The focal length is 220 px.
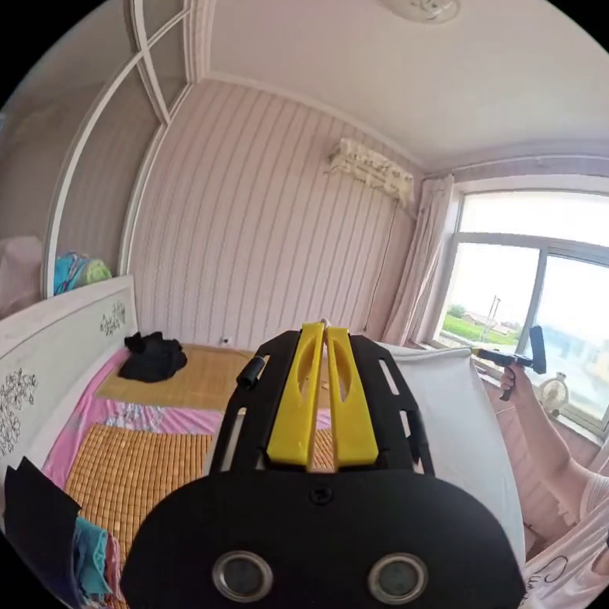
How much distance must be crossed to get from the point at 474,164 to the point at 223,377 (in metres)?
3.392

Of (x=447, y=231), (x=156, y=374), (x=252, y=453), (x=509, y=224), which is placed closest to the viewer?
(x=252, y=453)

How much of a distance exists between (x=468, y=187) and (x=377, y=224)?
1.365 m

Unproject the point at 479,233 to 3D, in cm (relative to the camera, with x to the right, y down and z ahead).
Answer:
(211.5, -93.4, 206.3)

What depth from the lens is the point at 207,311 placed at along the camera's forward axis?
1953mm

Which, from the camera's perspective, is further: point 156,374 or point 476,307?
point 476,307

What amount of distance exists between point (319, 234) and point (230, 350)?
4.729 feet

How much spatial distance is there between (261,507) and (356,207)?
8.229 ft

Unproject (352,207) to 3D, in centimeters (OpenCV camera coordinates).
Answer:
(49.2, -105.2, 220.5)

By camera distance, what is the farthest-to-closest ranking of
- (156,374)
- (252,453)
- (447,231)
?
(447,231)
(156,374)
(252,453)

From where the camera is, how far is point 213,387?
1.374 meters

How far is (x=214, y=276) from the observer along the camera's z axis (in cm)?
190.6

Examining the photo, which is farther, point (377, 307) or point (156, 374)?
point (377, 307)

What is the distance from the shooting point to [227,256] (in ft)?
6.254

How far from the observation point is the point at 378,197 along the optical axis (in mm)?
2283

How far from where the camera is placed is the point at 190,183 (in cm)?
161.9

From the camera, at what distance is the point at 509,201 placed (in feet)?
5.464

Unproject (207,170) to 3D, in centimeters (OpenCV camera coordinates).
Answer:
(-87.0, -117.6, 163.9)

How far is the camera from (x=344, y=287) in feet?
7.954

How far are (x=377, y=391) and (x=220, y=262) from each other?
2.025 m

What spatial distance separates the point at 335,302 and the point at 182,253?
1642 mm

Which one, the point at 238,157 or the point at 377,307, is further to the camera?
the point at 377,307

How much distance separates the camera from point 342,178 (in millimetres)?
2079
